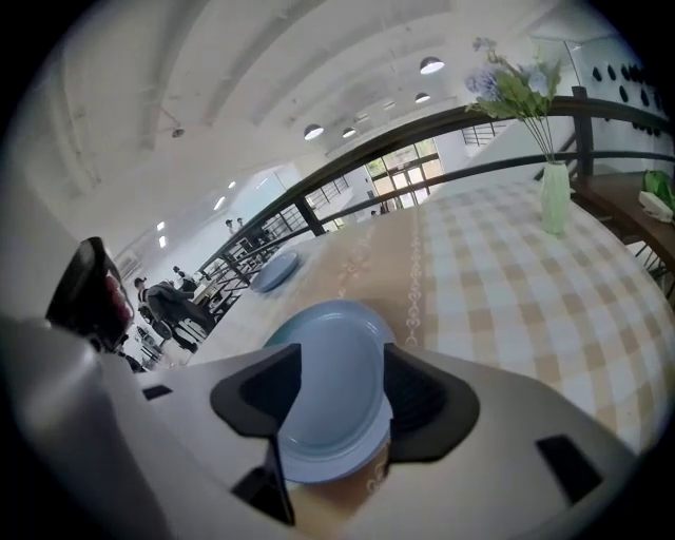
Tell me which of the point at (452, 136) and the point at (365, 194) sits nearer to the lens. The point at (452, 136).
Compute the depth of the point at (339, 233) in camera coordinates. 2.2 ft.
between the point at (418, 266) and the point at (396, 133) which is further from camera The point at (396, 133).
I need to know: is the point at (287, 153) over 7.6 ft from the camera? Yes.
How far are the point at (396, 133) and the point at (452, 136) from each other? 24.8 ft.
